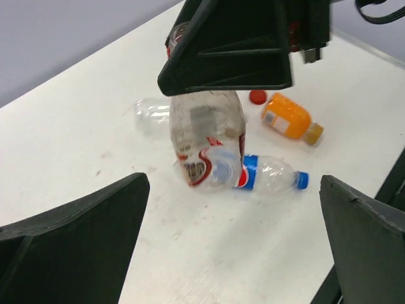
To be level with the orange bottle at (289,120), the gripper must still advance 31cm.
To be in line with the orange bottle at (289,120), the fingertips should slide 9cm to the right.
